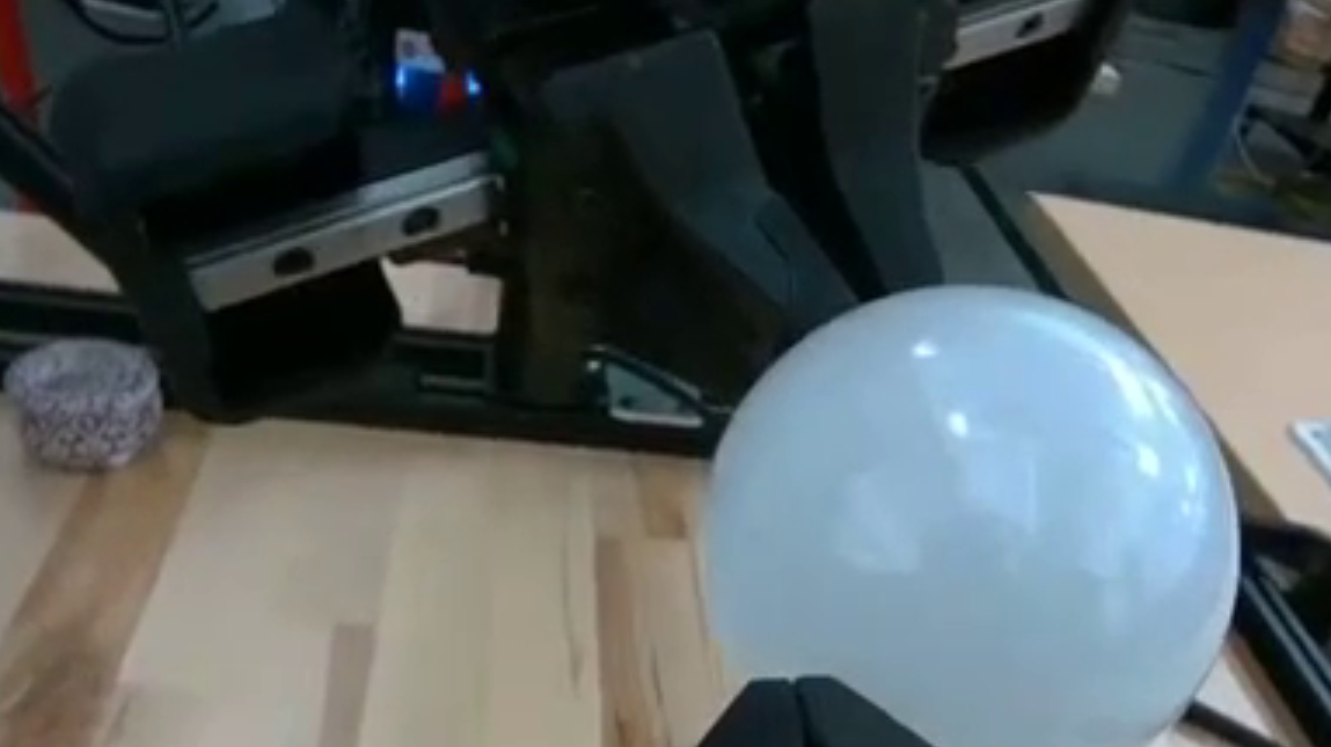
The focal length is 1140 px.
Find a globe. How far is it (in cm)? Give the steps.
Position in the image: (971, 509)
Opposite edges: (736, 409), (1221, 636)
Span in the image = sqrt((1221 - 736)**2 + (636 - 409)**2) = 535 px
Physical span ~ 5.7 cm
Distance from the camera = focal length * physical span / span in the image = 1140 * 5.7 / 535 = 12.1 cm
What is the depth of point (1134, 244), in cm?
95.1
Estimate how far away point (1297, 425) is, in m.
0.743
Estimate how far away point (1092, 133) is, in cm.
342.4
